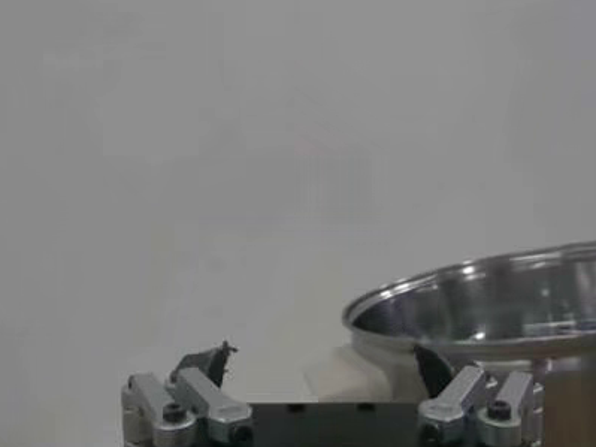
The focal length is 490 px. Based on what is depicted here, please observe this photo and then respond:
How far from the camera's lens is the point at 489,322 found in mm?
453

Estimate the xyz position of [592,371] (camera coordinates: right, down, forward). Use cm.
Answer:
(13.3, 6.7, 21.8)

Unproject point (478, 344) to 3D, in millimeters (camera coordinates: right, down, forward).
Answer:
(95, 64, 256)

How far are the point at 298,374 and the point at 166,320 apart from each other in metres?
0.20

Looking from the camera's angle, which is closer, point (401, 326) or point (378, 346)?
point (378, 346)

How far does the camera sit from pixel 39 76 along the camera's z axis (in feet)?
2.13

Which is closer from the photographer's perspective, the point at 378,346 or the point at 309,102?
the point at 378,346

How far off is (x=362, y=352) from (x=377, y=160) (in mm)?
435

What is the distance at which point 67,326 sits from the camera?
67.1cm

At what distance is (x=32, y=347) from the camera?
2.185 feet

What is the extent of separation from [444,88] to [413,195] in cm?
15.9

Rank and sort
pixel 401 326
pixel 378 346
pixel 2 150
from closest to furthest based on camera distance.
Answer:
pixel 378 346 < pixel 401 326 < pixel 2 150

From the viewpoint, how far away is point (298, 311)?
27.87 inches

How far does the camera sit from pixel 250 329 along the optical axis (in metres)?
0.70

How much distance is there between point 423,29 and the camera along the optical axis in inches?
27.95

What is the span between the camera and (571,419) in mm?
221

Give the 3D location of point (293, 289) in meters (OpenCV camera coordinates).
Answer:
(-0.006, 0.095, 0.706)

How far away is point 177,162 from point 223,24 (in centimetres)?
19.7

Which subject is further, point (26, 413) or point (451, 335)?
point (26, 413)

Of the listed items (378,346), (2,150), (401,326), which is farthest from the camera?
(2,150)

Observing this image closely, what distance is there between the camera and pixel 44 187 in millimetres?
658

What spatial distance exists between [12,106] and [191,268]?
1.038ft

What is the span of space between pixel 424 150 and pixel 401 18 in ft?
0.62
